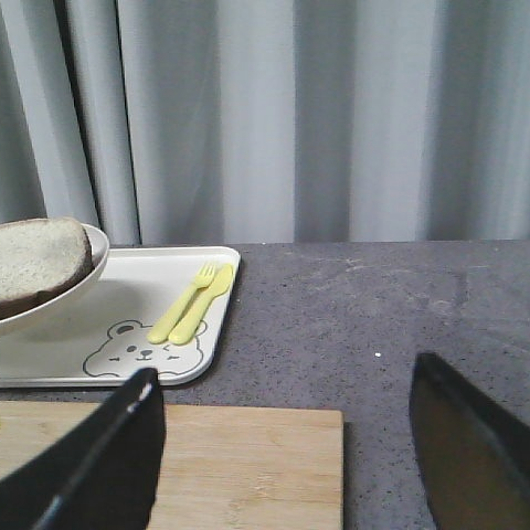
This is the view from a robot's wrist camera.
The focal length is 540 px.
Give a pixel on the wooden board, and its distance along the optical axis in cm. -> (241, 465), 38.2 cm
